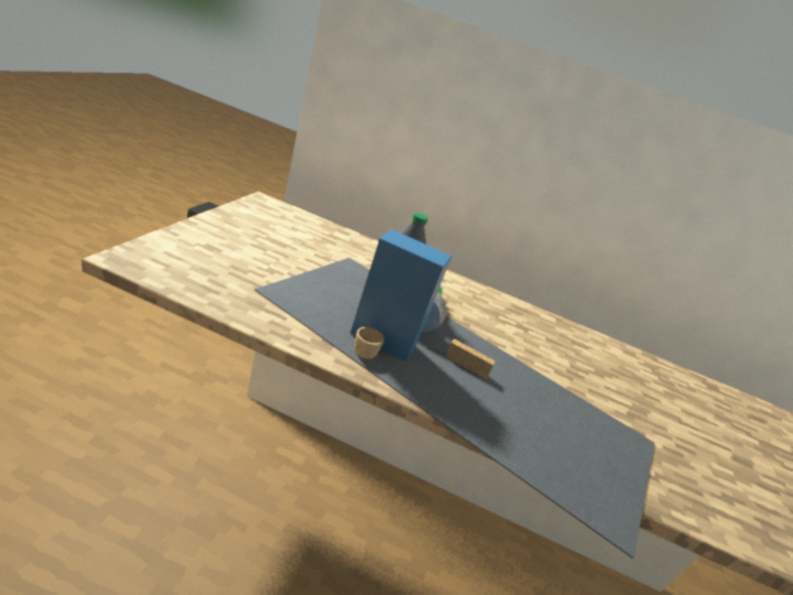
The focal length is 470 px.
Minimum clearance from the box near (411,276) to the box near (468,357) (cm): 6
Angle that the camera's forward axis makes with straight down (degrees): 61
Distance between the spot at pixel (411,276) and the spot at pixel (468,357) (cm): 19
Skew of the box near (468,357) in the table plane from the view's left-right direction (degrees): 27
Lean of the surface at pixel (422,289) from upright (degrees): 0
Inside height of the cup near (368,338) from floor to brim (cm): 3
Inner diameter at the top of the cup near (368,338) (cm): 4
